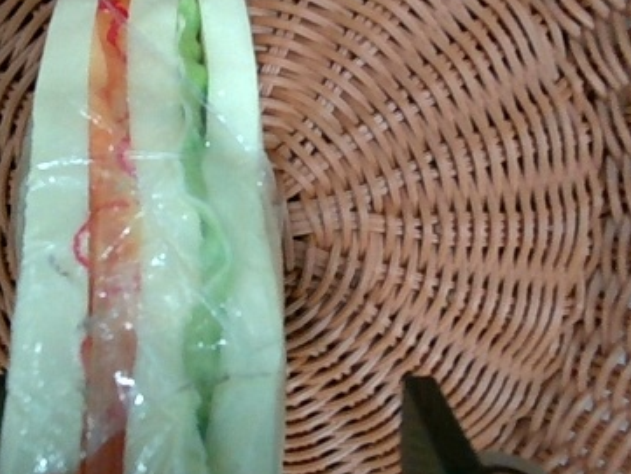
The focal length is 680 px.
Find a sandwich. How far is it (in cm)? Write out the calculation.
Pixel: (144, 303)
Edges: (17, 271), (279, 273)
Size in pixels = √((279 − 17)² + (273 − 271)²) = 262 px
True size ≈ 5.0 cm
Depth = focal length × true size / size in pixels = 680 × 5.0 / 262 = 13.0 cm
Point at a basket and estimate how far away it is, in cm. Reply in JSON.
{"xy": [544, 95], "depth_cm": 19.5}
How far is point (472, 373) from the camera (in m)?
0.207
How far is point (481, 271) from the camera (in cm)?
20.0
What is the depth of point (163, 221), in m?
0.132
